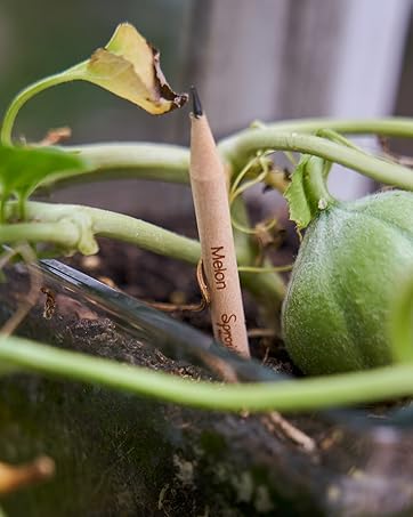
I'm checking: the small green leaf at (299, 196) further than 40 cm from the camera? Reply YES or NO.
NO.
how much deeper in the frame is the point at (383, 267) than the point at (310, 392)
5.3 cm.
At what distance from the camera does the thick green stem at (139, 237) appear?
25.1 cm.
In this image, is the point at (46, 433) over 16 cm away from the camera? Reply YES or NO.
YES.
Depth of the pencil at (217, 234) from the viewer?
23.7 cm.
Estimate the distance that separates the thick green stem at (139, 237) and the small green leaf at (299, 196).
3.5 cm.
Find the distance between the point at (284, 140) and the camera.
25.5 cm.
